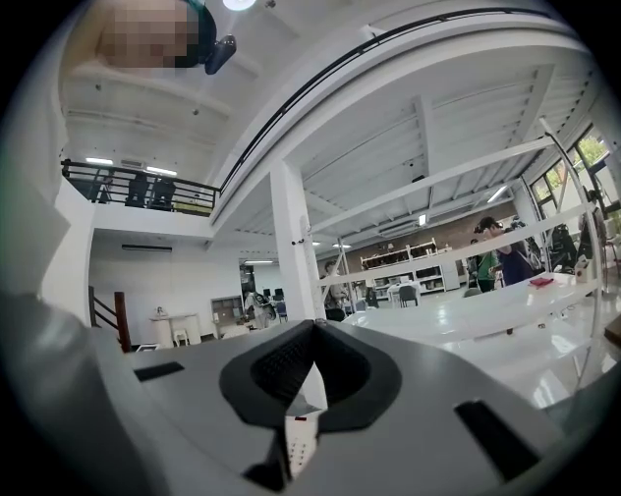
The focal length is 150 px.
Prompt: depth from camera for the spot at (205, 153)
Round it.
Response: Approx. 4.3 meters

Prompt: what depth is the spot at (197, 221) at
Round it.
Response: Approx. 2.8 meters

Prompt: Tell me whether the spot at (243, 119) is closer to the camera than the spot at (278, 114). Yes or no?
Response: No

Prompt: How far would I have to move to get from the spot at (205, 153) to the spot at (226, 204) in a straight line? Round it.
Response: Approx. 4.1 meters

